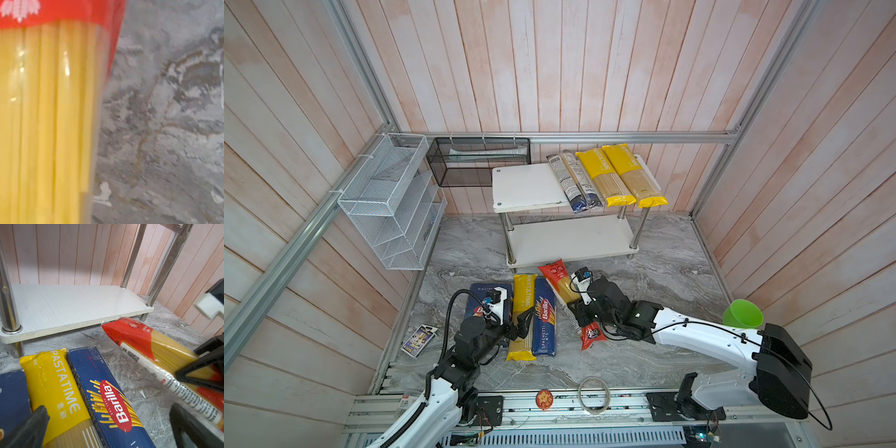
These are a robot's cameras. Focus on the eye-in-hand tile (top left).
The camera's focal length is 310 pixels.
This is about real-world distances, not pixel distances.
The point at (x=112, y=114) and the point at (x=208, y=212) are 7.3cm apart.
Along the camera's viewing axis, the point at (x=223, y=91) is 22.0cm out.
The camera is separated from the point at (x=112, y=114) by 20.9cm.
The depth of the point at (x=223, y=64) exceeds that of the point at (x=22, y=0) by 15.6cm.
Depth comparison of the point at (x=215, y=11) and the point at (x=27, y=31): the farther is the point at (x=215, y=11).
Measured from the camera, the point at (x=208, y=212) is 19.5cm away.
